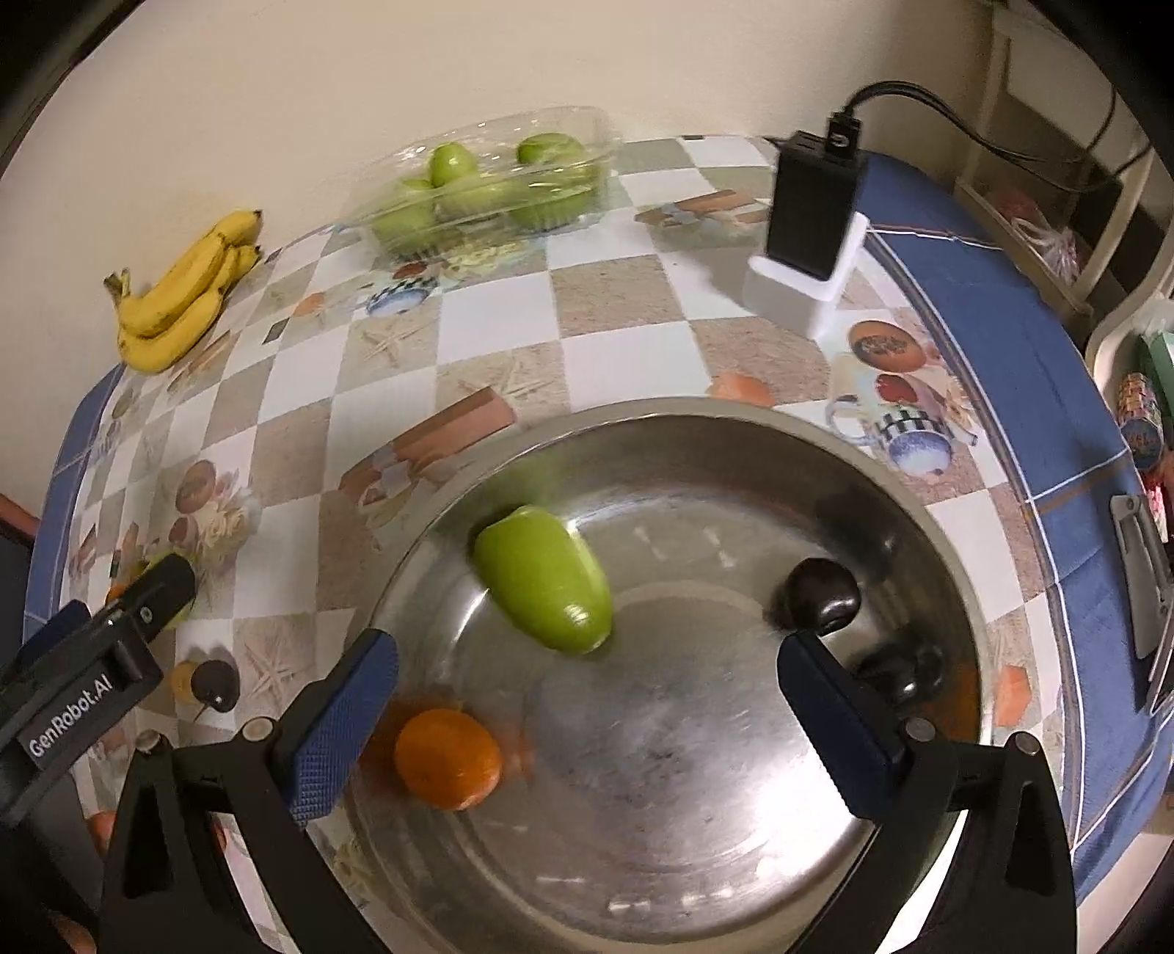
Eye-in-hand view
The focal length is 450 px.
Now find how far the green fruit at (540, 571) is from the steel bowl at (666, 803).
approximately 0.097 metres
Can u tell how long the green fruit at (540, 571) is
approximately 0.053 metres
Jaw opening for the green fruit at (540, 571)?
approximately 0.035 metres
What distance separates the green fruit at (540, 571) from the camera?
approximately 0.143 metres
